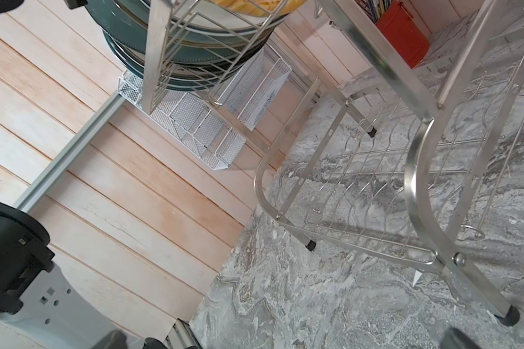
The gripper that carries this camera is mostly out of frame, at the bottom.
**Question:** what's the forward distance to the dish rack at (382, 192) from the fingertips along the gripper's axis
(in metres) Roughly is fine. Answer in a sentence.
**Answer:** To be level with the dish rack at (382, 192), the gripper must still advance 0.35 m.

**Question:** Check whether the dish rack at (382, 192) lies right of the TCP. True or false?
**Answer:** True

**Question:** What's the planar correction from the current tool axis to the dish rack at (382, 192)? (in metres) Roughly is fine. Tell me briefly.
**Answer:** It's 0.15 m right and 0.16 m down.

